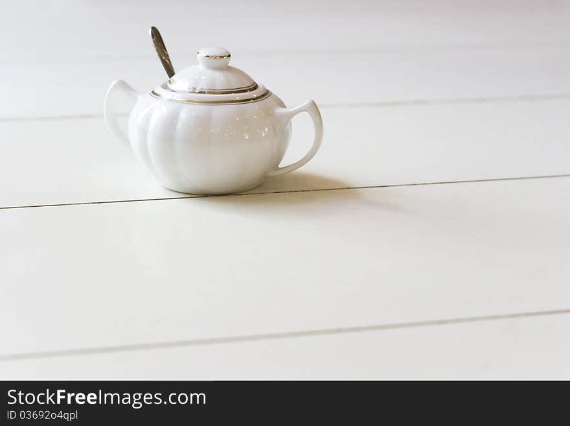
Query: Straight-line distance, the metal spoon located at [162, 51] to the bowl handle located at [316, 141]? A rough figure will do.
Result: 14 centimeters.
Query: The bowl lid located at [211, 82] is how far from the camera? A rough figure will do.
Result: 85 centimeters.
Query: What is the depth separation between point [152, 325] and the metal spoon located at [162, 51], the farther of the two? A rough figure will do.
Result: 20 centimeters.
Query: Give me the range from the camera to the white porcelain sugar bowl. A rough figure will do.
Result: 84 centimeters.
